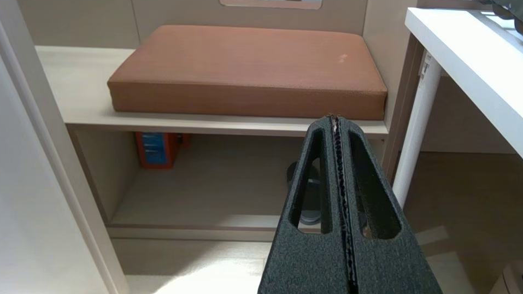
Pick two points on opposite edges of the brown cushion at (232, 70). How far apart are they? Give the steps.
Actual size ≈ 69.1 cm
Edge pixels: (119, 67), (380, 76)
Size in pixels = √((380 − 119)² + (76 − 67)²) = 261 px
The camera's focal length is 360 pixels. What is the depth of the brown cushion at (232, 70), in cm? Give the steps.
Depth = focal length × actual size ÷ size in pixels = 360 × 69.1 ÷ 261 = 95.3 cm
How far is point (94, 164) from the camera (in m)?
1.002
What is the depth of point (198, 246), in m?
1.100
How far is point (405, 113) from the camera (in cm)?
85.0
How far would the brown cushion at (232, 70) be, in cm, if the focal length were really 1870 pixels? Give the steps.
Depth = focal length × actual size ÷ size in pixels = 1870 × 69.1 ÷ 261 = 495.1 cm
